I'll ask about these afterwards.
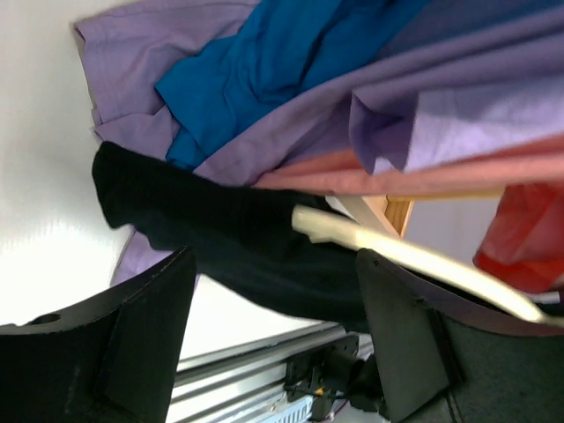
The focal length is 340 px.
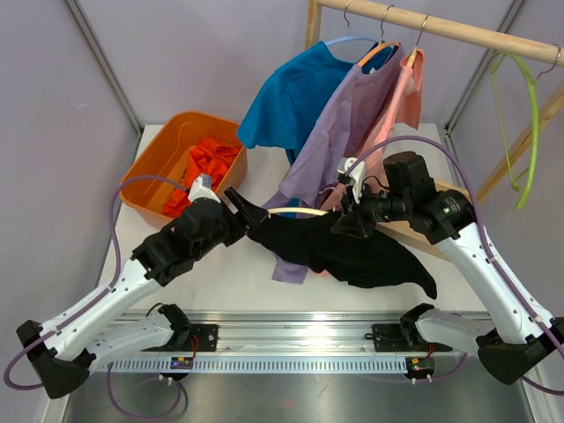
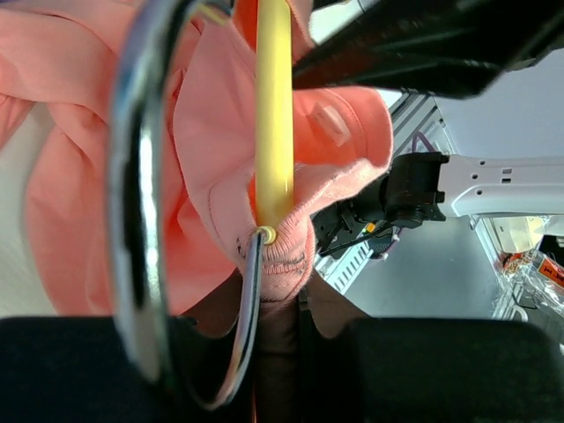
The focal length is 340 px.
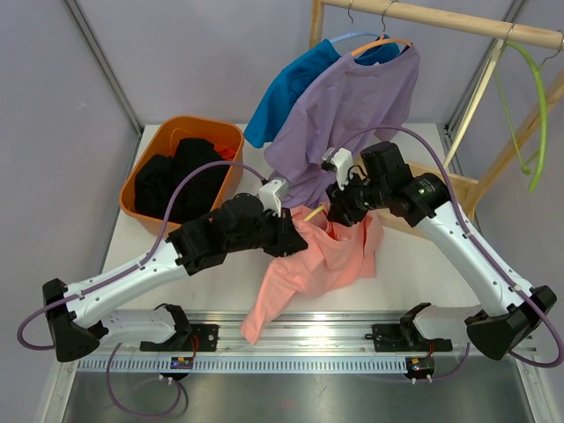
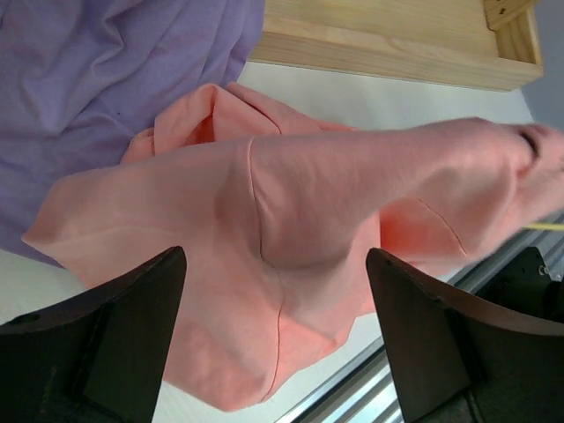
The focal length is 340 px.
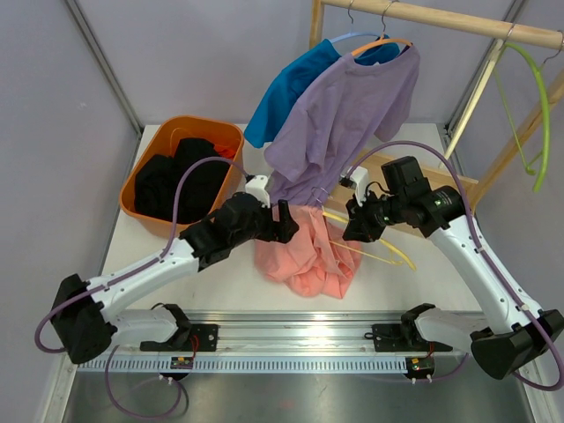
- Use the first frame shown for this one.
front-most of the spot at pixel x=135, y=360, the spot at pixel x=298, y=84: the spot at pixel x=135, y=360
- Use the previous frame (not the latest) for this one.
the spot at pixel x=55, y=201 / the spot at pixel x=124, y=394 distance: 13.6 centimeters
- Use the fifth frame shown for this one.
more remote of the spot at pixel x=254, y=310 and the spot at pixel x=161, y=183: the spot at pixel x=254, y=310
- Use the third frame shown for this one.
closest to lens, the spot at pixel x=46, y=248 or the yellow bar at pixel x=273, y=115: the yellow bar at pixel x=273, y=115
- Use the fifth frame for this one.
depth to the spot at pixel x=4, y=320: 24.8 centimeters
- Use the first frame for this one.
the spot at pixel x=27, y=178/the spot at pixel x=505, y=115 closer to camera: the spot at pixel x=505, y=115
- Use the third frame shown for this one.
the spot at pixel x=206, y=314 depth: 7.8 centimeters
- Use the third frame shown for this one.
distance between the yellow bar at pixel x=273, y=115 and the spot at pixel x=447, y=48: 7.3 centimeters
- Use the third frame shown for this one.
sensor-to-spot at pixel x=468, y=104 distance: 64.6 centimeters
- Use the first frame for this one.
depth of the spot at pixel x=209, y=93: 35.8 centimeters
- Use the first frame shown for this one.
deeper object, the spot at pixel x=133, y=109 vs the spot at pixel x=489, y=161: the spot at pixel x=133, y=109
